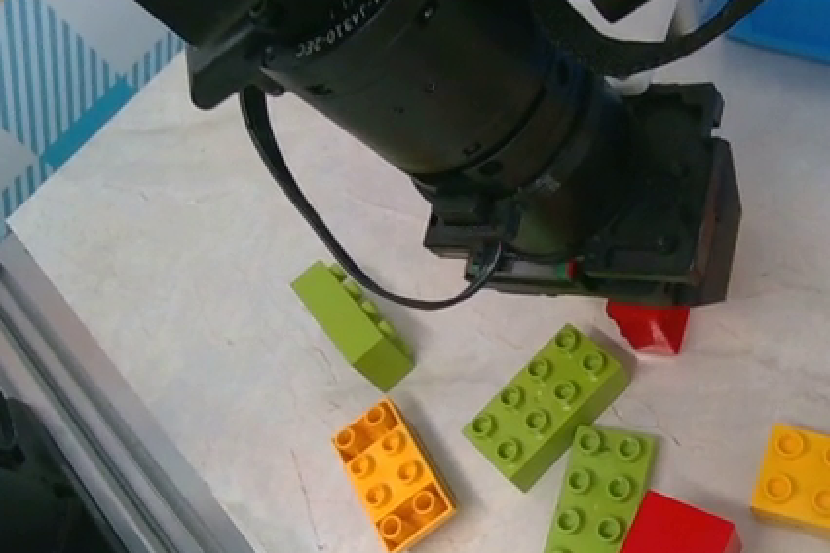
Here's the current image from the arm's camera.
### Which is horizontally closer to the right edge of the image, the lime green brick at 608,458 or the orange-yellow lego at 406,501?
The lime green brick.

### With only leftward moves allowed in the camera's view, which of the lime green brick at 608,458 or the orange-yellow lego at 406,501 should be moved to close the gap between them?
The lime green brick.

